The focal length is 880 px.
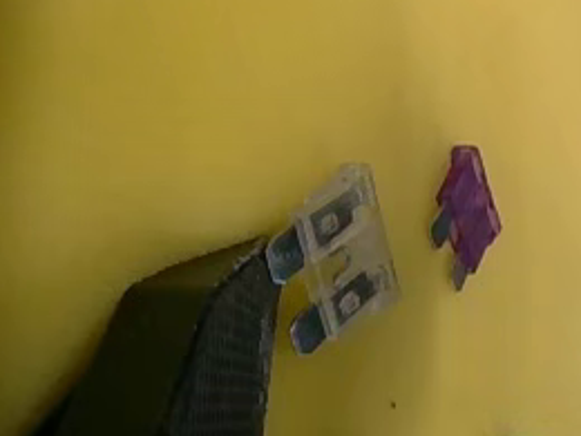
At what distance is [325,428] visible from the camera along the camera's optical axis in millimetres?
114

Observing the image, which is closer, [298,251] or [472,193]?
[298,251]

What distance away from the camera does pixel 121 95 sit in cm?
8.6

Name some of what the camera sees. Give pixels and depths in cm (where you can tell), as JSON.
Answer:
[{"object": "clear fuse", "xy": [334, 253]}, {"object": "purple fuse", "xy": [468, 206], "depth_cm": 15.2}]

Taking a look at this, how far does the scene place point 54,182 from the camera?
78 millimetres

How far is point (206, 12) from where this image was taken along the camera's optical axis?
9.9 centimetres

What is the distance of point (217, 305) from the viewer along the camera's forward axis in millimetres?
81

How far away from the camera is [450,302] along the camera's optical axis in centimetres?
15.7

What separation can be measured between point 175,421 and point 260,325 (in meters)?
0.026

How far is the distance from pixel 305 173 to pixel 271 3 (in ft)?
0.072

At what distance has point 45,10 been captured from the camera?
7.9 centimetres

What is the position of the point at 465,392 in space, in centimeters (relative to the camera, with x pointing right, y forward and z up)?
(3.2, 15.9, -3.2)

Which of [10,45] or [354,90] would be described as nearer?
[10,45]

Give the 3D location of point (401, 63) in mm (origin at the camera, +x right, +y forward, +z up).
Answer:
(19, 145, 26)

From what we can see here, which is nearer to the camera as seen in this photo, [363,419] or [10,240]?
[10,240]

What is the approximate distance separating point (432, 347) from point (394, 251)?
2.0cm

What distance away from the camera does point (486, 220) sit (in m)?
0.160

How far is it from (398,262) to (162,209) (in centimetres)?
5.8
